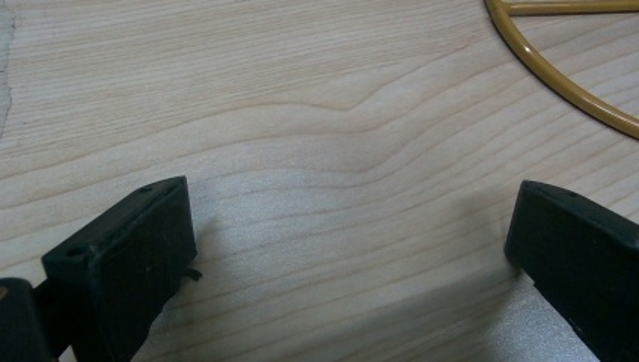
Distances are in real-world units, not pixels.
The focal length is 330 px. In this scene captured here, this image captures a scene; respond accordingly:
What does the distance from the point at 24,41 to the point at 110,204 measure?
9.1 cm

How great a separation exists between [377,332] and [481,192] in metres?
0.056

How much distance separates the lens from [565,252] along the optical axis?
0.062 m

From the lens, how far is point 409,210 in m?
0.105

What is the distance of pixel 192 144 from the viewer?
0.379 ft

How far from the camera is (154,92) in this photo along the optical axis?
12.5 cm

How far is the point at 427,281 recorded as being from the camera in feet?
0.315

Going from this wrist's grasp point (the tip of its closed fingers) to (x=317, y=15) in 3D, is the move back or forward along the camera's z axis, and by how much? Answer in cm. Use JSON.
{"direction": "forward", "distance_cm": 2.8}

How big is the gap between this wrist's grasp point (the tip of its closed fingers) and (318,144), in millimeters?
23

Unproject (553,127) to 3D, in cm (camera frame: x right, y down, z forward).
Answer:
(8.5, -2.0, 11.8)

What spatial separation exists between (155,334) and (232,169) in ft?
0.175

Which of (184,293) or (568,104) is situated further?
(568,104)

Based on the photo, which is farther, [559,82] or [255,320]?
[559,82]

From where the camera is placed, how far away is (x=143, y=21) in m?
0.141

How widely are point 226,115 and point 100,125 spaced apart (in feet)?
0.152

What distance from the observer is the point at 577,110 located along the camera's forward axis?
0.396 feet

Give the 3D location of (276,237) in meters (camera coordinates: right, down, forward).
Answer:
(-0.013, 0.017, 0.102)

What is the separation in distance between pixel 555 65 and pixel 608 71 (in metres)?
0.020

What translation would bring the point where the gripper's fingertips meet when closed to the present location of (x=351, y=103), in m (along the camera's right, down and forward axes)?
(0.002, -0.037, 0.009)

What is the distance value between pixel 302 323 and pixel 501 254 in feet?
0.208

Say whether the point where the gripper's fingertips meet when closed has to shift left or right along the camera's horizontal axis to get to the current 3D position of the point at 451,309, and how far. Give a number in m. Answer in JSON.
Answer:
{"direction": "right", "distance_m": 0.028}

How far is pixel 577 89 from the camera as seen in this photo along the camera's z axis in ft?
0.392

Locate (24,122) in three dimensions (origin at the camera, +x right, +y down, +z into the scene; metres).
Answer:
(-0.108, -0.021, 0.119)

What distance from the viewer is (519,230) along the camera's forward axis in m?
0.073
